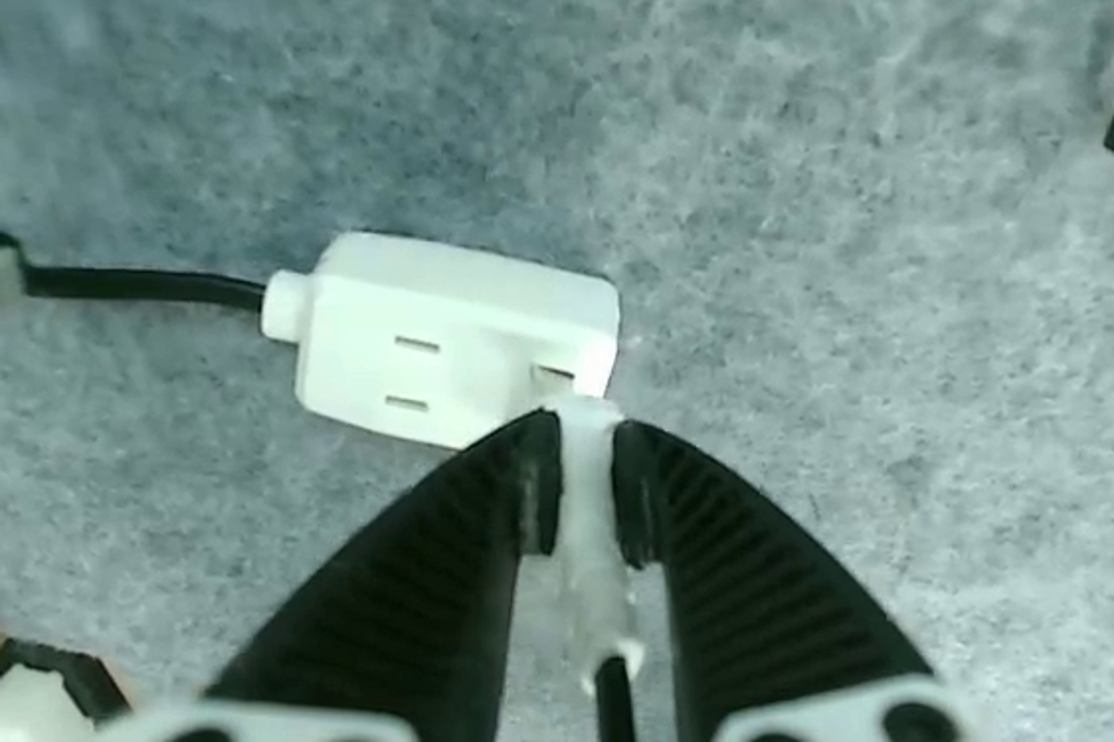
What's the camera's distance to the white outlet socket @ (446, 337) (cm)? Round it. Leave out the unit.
14
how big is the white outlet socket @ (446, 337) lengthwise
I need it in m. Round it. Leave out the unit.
0.06
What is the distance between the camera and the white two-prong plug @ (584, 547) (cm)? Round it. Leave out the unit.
11
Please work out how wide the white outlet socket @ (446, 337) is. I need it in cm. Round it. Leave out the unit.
3
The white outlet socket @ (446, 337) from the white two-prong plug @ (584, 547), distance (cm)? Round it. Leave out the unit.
4
